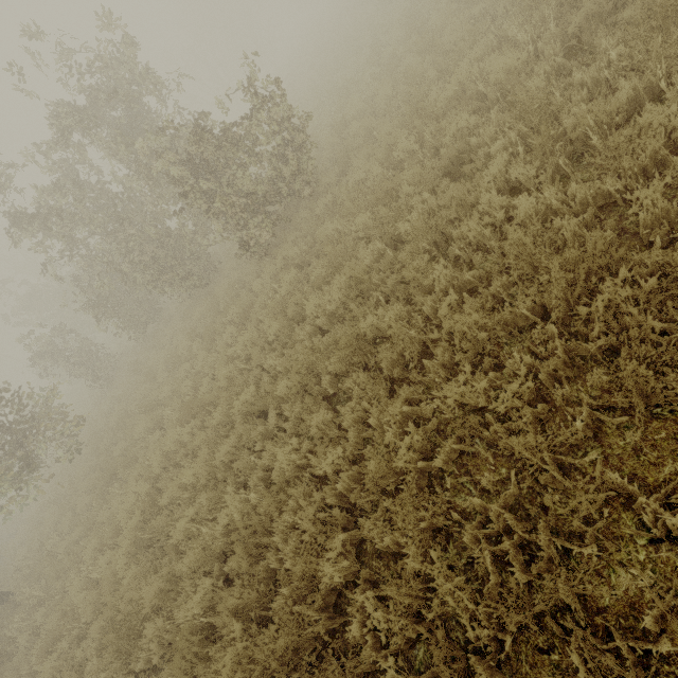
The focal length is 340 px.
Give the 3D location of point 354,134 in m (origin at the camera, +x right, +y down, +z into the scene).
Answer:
(0.45, -5.99, 9.90)

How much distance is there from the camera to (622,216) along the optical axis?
11.9 feet

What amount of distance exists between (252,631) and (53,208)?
44.0 ft

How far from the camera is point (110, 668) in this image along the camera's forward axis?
17.3ft

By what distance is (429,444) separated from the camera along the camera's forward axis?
3.86 meters

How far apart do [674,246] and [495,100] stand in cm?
435

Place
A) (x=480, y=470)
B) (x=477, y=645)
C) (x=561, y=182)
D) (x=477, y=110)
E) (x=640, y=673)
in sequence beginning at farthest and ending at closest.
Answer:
(x=477, y=110) > (x=561, y=182) > (x=480, y=470) > (x=477, y=645) > (x=640, y=673)

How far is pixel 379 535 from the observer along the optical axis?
134 inches

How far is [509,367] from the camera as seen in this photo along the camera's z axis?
11.8ft

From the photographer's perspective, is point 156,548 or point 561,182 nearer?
point 561,182

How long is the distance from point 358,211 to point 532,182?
11.9ft

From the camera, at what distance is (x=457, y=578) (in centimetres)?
259

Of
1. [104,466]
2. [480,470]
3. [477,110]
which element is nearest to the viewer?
[480,470]

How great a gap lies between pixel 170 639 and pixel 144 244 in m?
11.3

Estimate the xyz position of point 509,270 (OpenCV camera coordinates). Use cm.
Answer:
(197, -79, 393)

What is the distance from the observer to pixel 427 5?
1120cm

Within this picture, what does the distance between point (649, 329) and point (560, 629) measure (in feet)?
7.77

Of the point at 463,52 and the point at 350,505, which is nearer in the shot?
the point at 350,505

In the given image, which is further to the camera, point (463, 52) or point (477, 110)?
point (463, 52)

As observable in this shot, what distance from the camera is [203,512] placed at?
5.86 metres

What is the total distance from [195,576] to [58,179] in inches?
485

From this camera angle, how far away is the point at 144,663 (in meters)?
5.34

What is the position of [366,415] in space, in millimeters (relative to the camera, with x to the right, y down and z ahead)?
(382, 1085, 4789)
